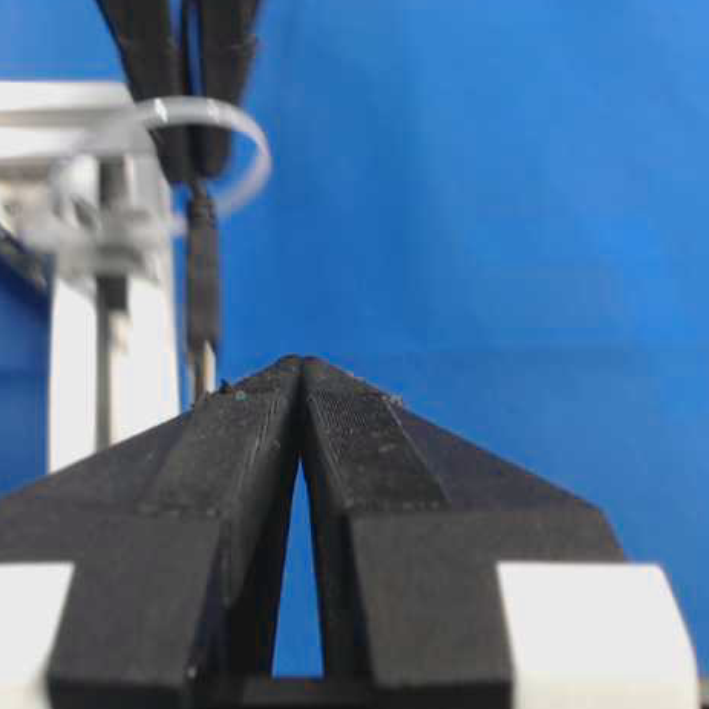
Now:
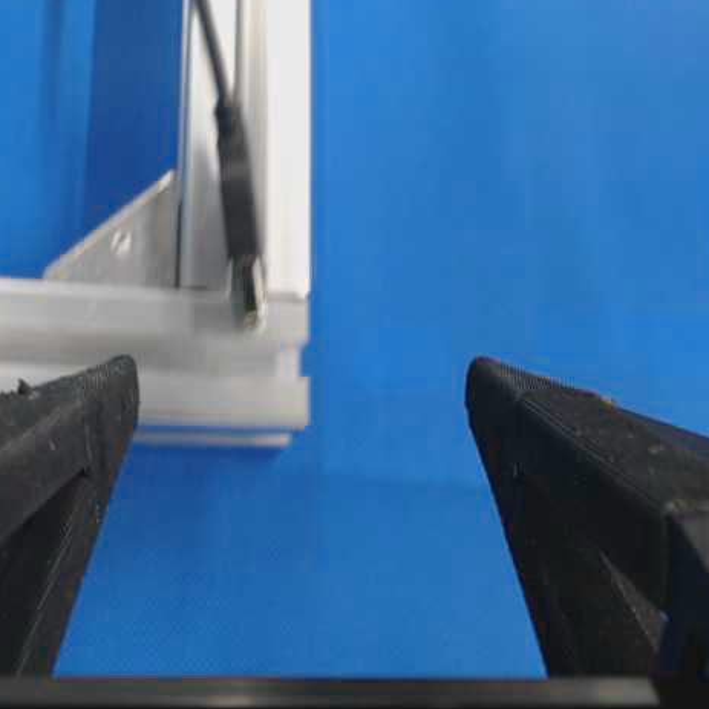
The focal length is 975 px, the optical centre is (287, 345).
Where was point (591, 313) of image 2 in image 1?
out of view
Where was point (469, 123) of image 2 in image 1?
out of view
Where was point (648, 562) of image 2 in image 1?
on the gripper
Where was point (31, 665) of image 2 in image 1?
on the gripper
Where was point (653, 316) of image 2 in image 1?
out of view
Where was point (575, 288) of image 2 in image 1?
out of view
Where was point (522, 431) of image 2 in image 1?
on the gripper
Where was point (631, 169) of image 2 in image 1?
out of view
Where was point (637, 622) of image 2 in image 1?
on the gripper
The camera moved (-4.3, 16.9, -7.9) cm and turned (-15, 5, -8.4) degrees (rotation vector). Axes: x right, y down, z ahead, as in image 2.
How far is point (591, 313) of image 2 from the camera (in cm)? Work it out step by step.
In image 1: out of view, so can't triangulate
Depth: about 27.9 cm
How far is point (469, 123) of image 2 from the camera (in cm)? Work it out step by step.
In image 1: out of view, so can't triangulate
Depth: about 28.8 cm
